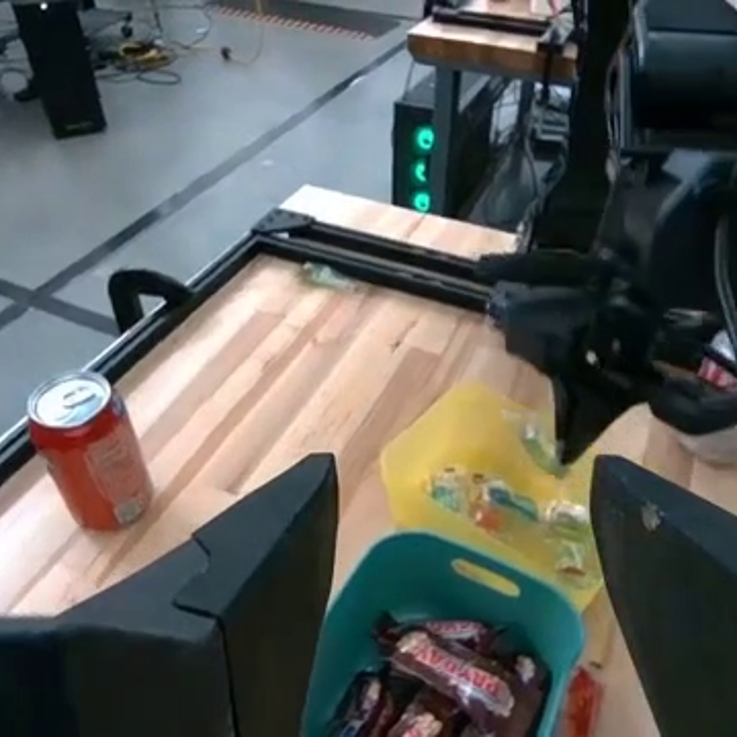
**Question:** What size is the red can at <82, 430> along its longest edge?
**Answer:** 12.7 cm

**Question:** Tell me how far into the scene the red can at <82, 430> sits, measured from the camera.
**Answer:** 45.2 cm

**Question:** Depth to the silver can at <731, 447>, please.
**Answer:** 58.2 cm

